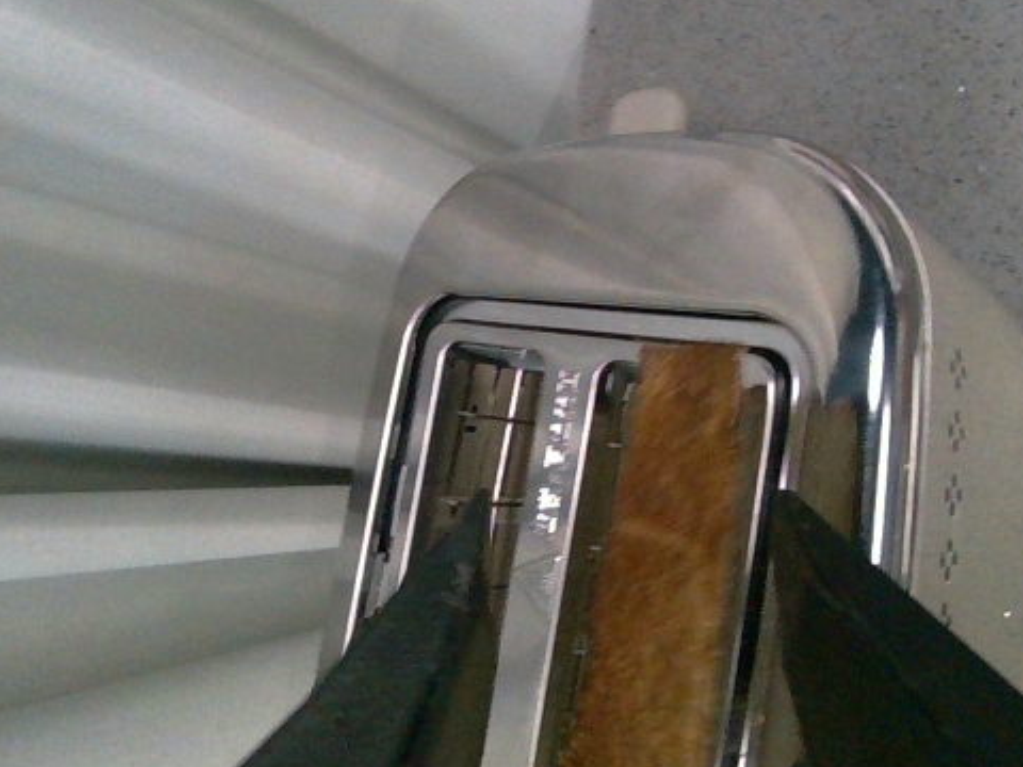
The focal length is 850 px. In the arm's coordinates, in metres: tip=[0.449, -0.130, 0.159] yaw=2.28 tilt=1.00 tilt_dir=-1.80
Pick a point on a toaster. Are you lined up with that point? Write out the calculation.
Toaster: at (900, 397)
Going straight down, the gripper lands at: (885, 514)
Gap right in the image ≈ 0.004 m
Gap up in the image ≈ 0.022 m
Image right, in the arm's axes = (cos(yaw), sin(yaw)) = (cos(2.28), sin(2.28)) = (-0.651, 0.759)
Image up, in the arm's axes = (-sin(yaw), cos(yaw)) = (-0.759, -0.651)
Move = gap right × image right + gap up × image up = 0.004 × (-0.651, 0.759) + 0.022 × (-0.759, -0.651) = (-0.019, -0.011) m
New position = tip + move = (0.449, -0.130) + (-0.019, -0.011) = (0.430, -0.141) m
Length of the move = √((-0.019)² + (-0.011)²) = 0.022 m
Lined up (within 0.02 m)? 0.022 ≥ 0.02, so no
